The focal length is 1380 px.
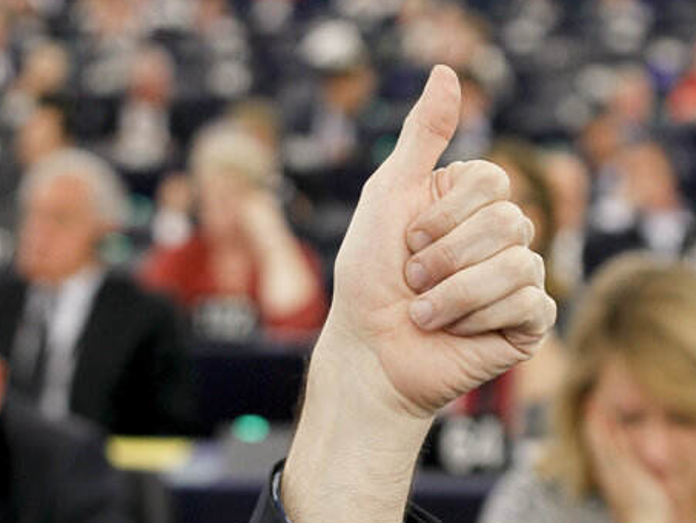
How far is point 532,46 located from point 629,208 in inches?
163

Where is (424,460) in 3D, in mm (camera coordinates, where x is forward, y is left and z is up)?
(2184, -121, -314)

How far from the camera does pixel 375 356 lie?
0.85 metres

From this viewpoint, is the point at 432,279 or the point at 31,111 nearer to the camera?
the point at 432,279

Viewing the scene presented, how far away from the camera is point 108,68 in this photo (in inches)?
334

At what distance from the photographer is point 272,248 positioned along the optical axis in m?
3.95

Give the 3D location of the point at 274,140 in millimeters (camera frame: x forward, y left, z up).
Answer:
(5660, 300, 491)

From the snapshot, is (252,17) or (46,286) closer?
(46,286)

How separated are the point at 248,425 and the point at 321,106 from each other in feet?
14.8

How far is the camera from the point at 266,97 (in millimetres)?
8098

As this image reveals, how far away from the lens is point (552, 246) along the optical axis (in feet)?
9.30

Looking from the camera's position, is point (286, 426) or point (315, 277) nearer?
point (286, 426)

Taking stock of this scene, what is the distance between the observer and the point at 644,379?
1.61m

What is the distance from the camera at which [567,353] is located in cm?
172

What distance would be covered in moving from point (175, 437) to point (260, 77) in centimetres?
574

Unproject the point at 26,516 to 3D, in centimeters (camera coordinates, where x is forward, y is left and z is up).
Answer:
(180, 41, -33)

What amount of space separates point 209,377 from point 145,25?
22.8 feet

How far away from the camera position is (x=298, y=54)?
9107 millimetres

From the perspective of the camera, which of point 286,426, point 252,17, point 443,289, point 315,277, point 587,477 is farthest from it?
point 252,17

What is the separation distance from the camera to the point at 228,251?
408cm

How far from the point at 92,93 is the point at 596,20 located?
4.02 m

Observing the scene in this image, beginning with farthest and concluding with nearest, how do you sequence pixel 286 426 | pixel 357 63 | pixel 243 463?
pixel 357 63
pixel 286 426
pixel 243 463

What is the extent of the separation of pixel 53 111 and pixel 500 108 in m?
2.71
